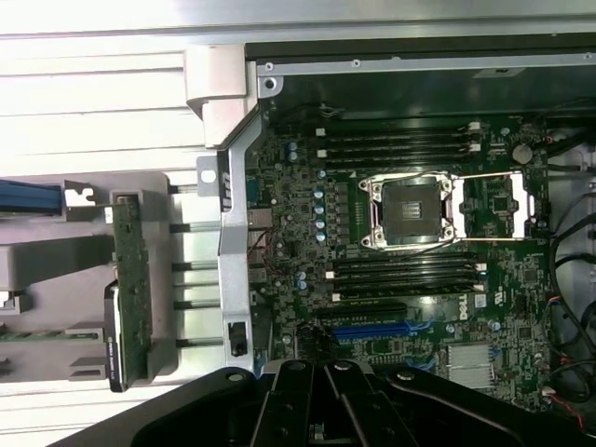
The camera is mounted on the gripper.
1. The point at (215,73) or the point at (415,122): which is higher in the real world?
the point at (215,73)
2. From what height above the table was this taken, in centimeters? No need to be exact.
38 cm
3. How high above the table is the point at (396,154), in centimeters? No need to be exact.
2 cm
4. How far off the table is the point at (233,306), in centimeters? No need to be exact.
17 cm
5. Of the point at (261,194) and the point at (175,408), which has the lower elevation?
the point at (261,194)
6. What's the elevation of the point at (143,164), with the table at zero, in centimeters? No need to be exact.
0 cm
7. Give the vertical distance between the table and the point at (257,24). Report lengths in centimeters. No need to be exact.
0 cm
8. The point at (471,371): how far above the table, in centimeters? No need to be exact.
2 cm
